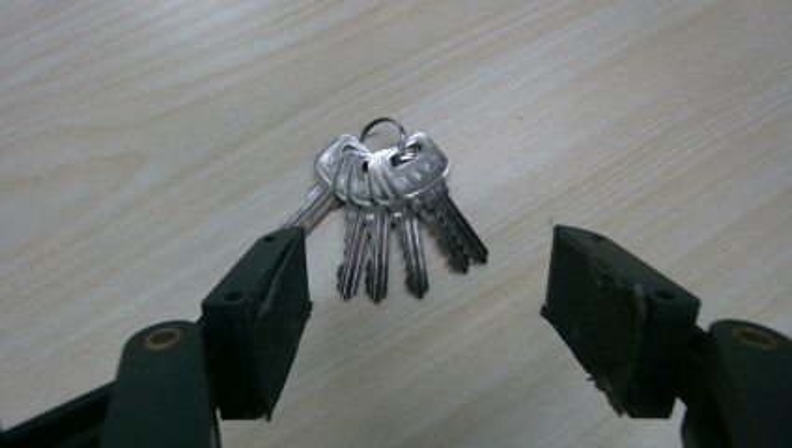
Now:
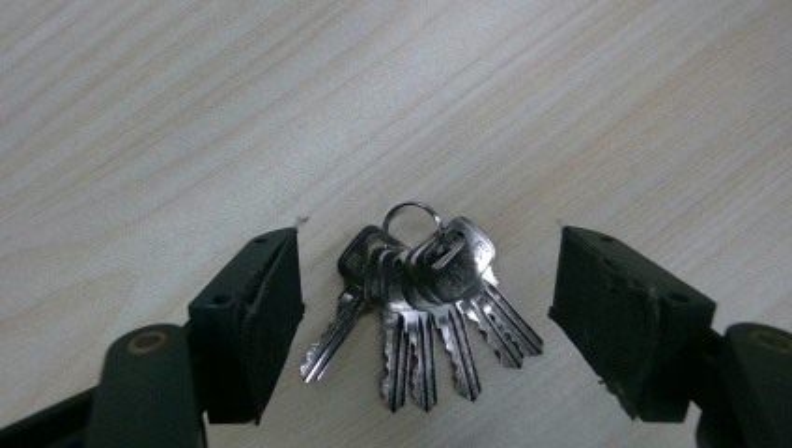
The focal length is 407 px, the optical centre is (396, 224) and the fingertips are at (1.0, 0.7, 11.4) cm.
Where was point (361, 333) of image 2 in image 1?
[328, 225]
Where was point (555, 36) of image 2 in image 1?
[524, 20]
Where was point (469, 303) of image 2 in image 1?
[422, 203]
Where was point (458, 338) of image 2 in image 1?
[410, 235]
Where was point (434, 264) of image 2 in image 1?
[395, 166]
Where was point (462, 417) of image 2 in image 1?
[408, 313]
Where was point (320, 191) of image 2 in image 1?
[308, 112]
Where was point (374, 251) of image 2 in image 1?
[346, 154]
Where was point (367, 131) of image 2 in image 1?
[355, 71]
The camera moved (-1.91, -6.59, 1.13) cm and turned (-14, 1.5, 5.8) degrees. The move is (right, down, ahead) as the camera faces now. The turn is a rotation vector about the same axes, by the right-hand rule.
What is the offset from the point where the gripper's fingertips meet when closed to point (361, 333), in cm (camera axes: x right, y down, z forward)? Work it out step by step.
In image 1: (328, 225)
Lens distortion: small
With the camera's turn undone = (328, 225) rotated by (14, -1.5, -5.8) degrees = (310, 131)
Disparity in y = 131 − 333 = -202 px
Pixels from centre = 131 − 224 = -93 px
Depth = (focal length × move down − pixels from centre × move ahead) ÷ disparity = (407 × (-6.59) − (-93) × 1.13) ÷ (-202) = (-2682.13 − (-105.09)) ÷ (-202) = -2577.04 ÷ (-202) = 12.8 cm
Right of the camera = (x − centre x) × depth ÷ focal length = (361 − 396) × 12.8 ÷ 407 = -1.1 cm
Down from the camera = (y − centre y) × depth ÷ focal length = (333 − 224) × 12.8 ÷ 407 = 3.4 cm
From the fingertips = (right, down, depth) − fingertips = (-1.1, 3.4, 12.8) − (1.0, 0.7, 11.4) = (-2.1, 2.7, 1.4) cm
Would closing now pinch that exact spot? no
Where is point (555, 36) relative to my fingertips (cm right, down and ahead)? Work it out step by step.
In image 1: (524, 20)
Lens distortion: small
With the camera's turn undone = (524, 20) rotated by (14, -1.5, -5.8) degrees = (504, -137)
Disparity in y = -137 − 36 = -173 px
Pixels from centre = -137 − 224 = -361 px
Depth = (focal length × move down − pixels from centre × move ahead) ÷ disparity = (407 × (-6.59) − (-361) × 1.13) ÷ (-173) = (-2682.13 − (-407.93)) ÷ (-173) = -2274.2 ÷ (-173) = 13.1 cm
Right of the camera = (x − centre x) × depth ÷ focal length = (555 − 396) × 13.1 ÷ 407 = 5.1 cm
Down from the camera = (y − centre y) × depth ÷ focal length = (36 − 224) × 13.1 ÷ 407 = -6.1 cm
From the fingertips = (right, down, depth) − fingertips = (5.1, -6.1, 13.1) − (1.0, 0.7, 11.4) = (4.1, -6.8, 1.7) cm
Would closing now pinch that exact spot? no
